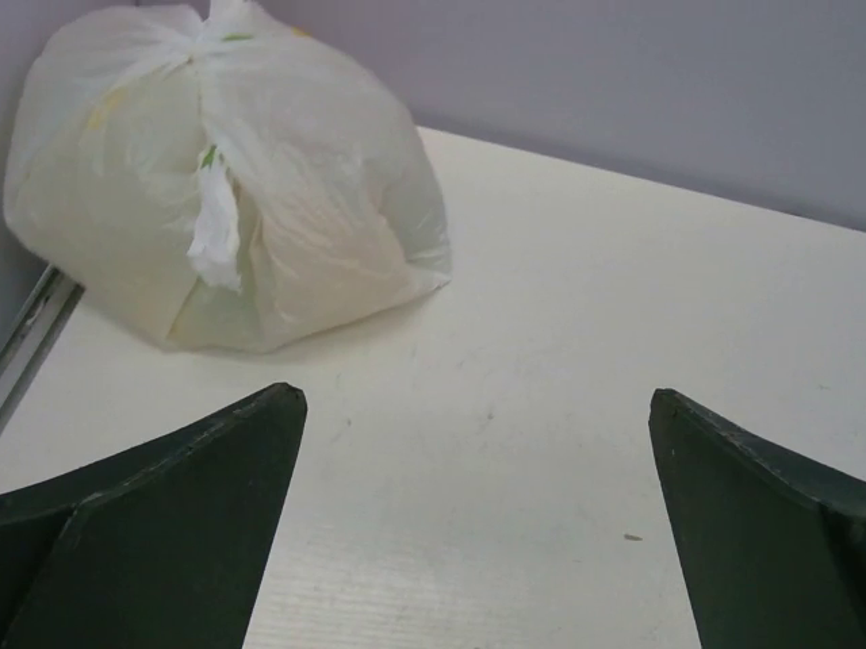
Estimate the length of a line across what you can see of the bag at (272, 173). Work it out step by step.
True size ≈ 25.2 cm
Opposite edges: (5, 191), (429, 163)
Size in the image = √((429 − 5)² + (191 − 163)²) = 425 px
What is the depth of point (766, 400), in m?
0.469
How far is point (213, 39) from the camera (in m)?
0.369
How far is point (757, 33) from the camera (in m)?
0.462
